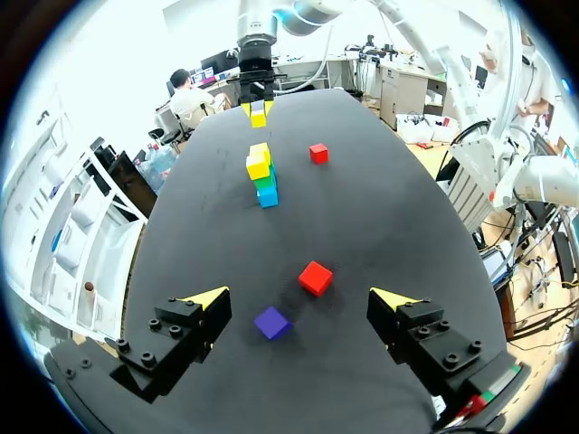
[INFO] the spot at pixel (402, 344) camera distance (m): 0.061
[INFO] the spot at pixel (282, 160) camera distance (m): 0.421
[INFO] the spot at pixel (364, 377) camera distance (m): 0.162
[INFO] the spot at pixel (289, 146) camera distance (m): 0.453
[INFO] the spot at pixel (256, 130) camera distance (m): 0.544
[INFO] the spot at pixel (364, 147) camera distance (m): 0.414
